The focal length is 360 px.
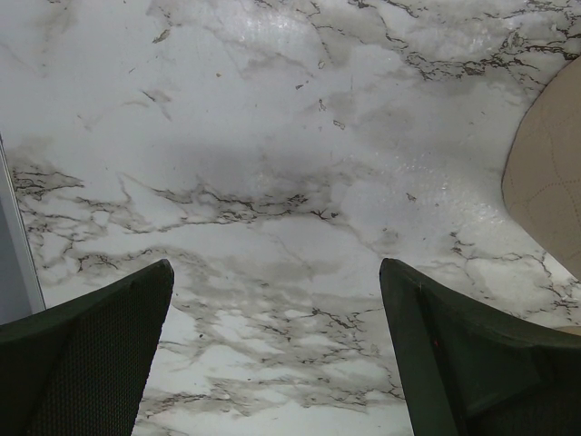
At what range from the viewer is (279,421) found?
26.6cm

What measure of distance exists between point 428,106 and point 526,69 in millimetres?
44

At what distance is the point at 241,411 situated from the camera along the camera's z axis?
263 mm

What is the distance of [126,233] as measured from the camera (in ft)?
0.671

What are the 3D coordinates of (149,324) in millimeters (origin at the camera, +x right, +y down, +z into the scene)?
(-51, 36, 124)

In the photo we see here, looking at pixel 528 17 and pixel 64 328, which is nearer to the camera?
pixel 64 328

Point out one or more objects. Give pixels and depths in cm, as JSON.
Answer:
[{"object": "tan roll", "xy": [550, 199], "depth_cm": 14.0}]

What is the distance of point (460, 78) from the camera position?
160mm

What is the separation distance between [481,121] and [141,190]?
17.7 centimetres

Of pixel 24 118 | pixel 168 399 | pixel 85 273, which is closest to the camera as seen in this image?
pixel 24 118

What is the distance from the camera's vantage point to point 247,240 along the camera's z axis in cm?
20.2

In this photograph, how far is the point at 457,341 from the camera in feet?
0.272

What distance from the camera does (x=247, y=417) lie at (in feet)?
0.873

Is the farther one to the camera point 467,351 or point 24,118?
point 24,118

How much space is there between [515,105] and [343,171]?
0.277ft

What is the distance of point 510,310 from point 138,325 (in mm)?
206

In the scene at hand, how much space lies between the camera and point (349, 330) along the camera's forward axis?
0.225m

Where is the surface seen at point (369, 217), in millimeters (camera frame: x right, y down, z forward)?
(41, -3, 192)
